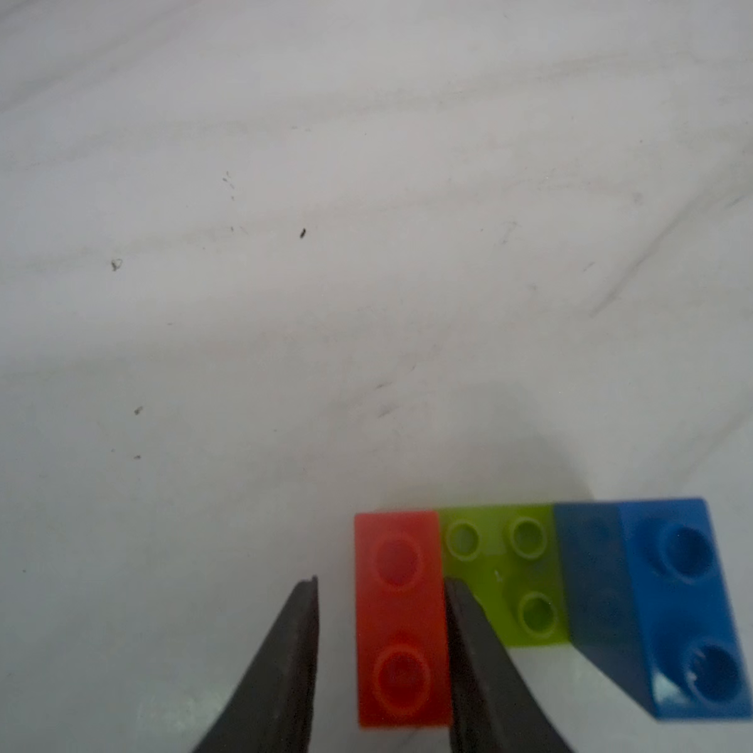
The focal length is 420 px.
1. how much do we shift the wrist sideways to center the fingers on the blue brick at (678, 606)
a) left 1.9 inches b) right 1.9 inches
b
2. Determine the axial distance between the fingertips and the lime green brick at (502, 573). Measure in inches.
0.3 inches.
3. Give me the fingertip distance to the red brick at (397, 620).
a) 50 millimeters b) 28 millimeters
b
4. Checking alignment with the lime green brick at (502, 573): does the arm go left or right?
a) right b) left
a
